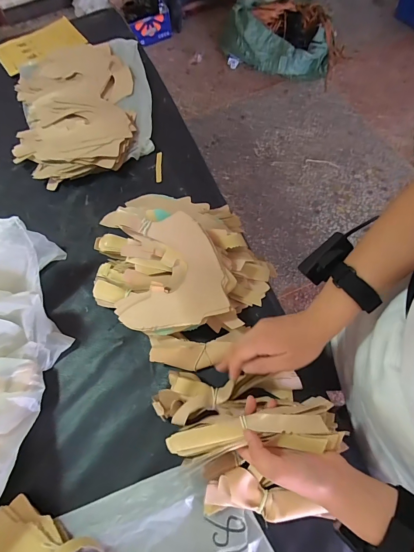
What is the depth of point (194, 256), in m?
0.450
